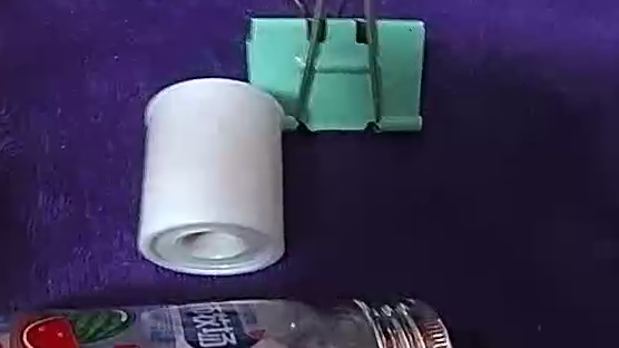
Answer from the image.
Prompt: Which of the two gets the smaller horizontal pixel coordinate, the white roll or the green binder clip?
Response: the white roll

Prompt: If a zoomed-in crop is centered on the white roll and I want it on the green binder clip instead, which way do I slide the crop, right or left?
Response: right

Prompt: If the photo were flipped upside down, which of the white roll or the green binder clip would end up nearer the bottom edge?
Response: the green binder clip

